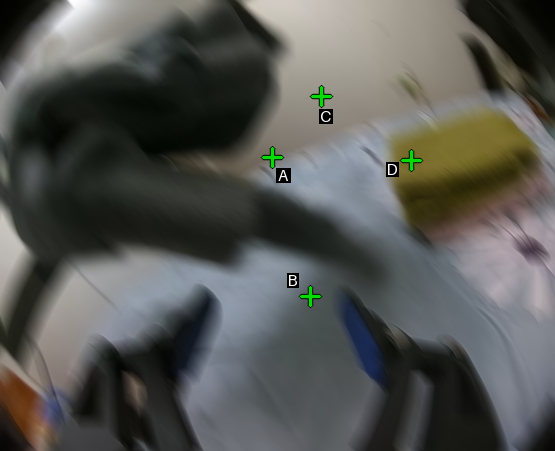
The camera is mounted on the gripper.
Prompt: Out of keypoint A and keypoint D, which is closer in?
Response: keypoint D

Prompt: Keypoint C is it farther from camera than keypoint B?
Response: yes

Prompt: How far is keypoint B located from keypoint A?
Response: The distance is about 228.5 cm.

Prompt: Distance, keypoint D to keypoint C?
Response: About 169.1 cm apart.

